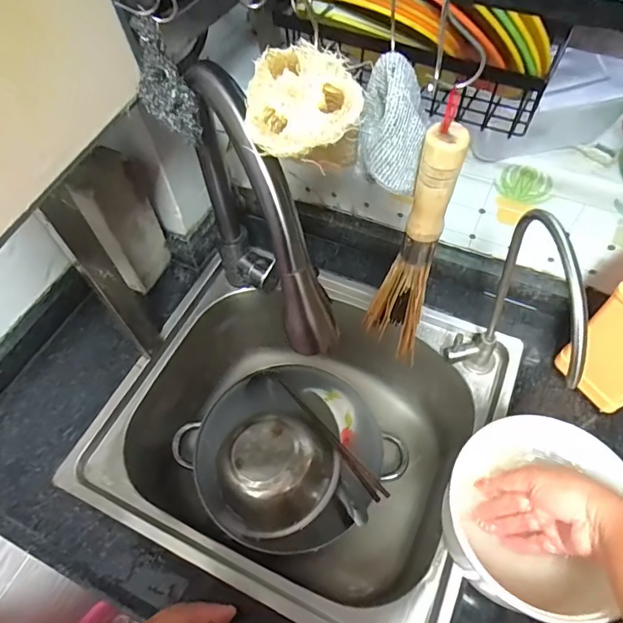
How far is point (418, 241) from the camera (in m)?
0.385
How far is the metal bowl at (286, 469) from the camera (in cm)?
65.5
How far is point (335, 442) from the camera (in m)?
0.681
